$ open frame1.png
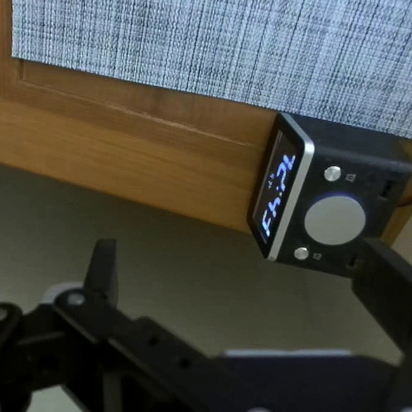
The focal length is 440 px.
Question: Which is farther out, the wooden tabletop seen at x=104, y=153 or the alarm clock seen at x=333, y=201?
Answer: wooden tabletop

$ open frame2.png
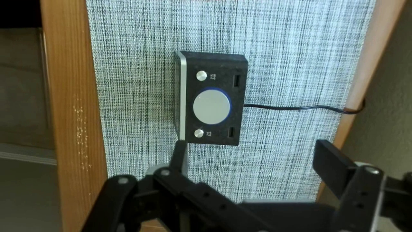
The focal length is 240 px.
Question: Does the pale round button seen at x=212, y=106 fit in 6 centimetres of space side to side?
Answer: yes

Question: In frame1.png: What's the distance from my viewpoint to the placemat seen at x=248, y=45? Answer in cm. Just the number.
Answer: 31.2

